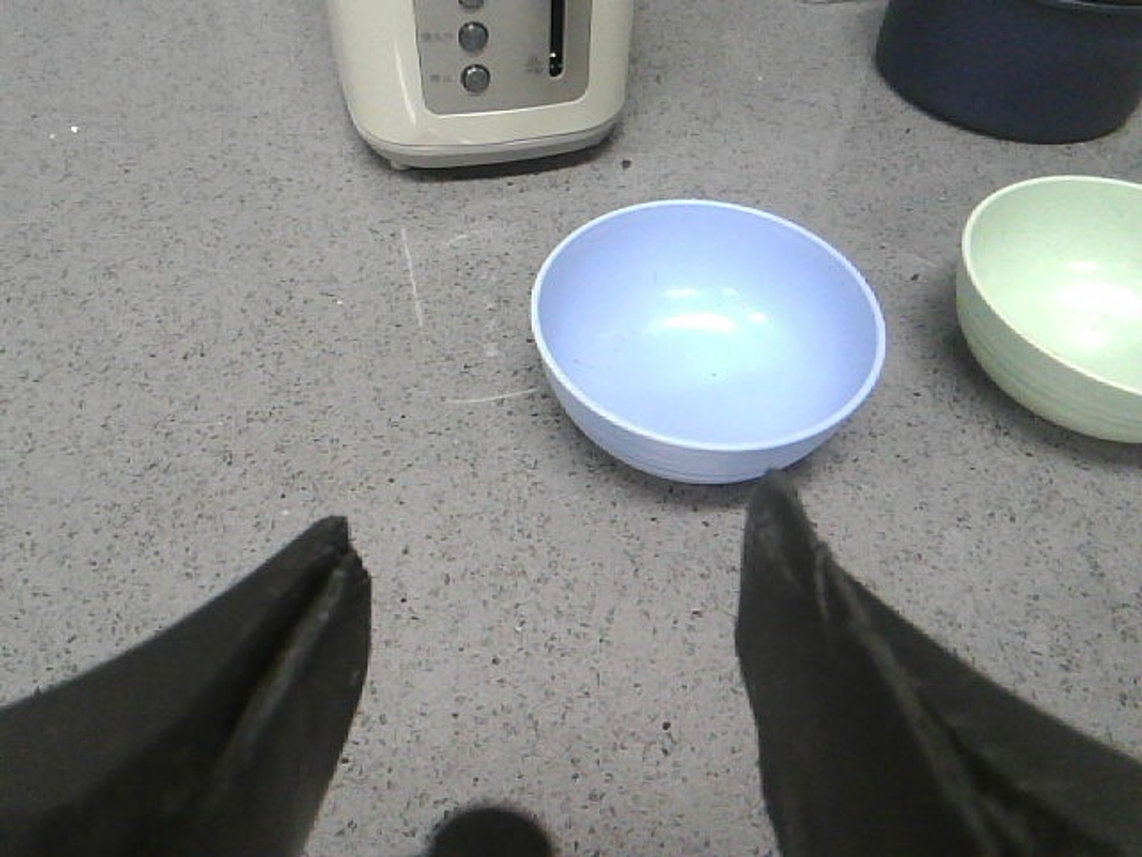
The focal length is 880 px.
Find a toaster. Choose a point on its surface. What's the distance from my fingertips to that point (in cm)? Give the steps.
Where the fingertips would meet: pixel (568, 642), depth ≈ 11.6 cm
Toaster: pixel (450, 81), depth ≈ 42.2 cm
Ahead = object depth − fingertip depth = 42.2 − 11.6 = 30.6 cm
Right of the fingertips ≈ -5.7 cm
Down from the fingertips ≈ -18.1 cm
Distance = √(ahead² + right² + down²) = √(30.6² + (-5.7)² + (-18.1)²) = 36.0 cm
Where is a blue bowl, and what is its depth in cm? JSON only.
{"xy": [711, 338], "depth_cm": 38.7}
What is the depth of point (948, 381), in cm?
38.7
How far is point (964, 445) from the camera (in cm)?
36.4
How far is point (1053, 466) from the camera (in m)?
0.358
